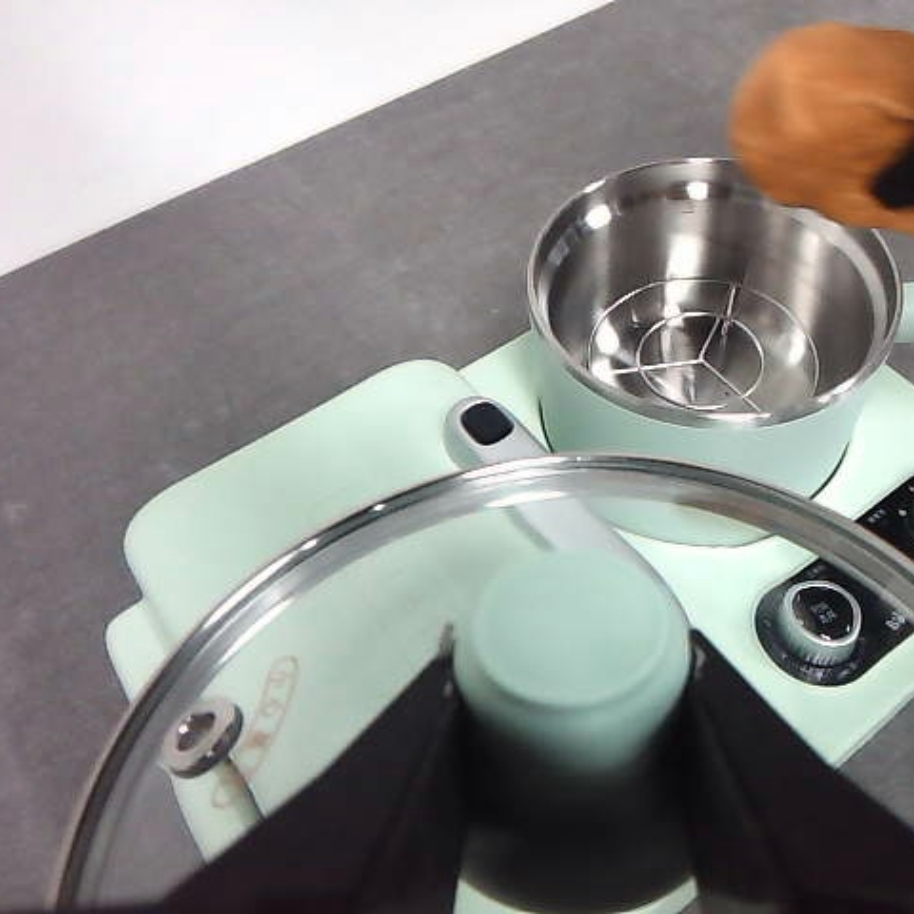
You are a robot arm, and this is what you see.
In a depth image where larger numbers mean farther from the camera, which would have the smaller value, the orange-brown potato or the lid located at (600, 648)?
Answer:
the lid
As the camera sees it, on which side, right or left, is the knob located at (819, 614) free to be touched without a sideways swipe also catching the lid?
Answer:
right
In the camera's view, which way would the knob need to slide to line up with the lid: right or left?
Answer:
left
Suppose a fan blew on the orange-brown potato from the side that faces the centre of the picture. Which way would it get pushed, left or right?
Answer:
right
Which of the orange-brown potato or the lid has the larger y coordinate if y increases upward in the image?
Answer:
the orange-brown potato
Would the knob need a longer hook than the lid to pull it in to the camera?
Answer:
yes
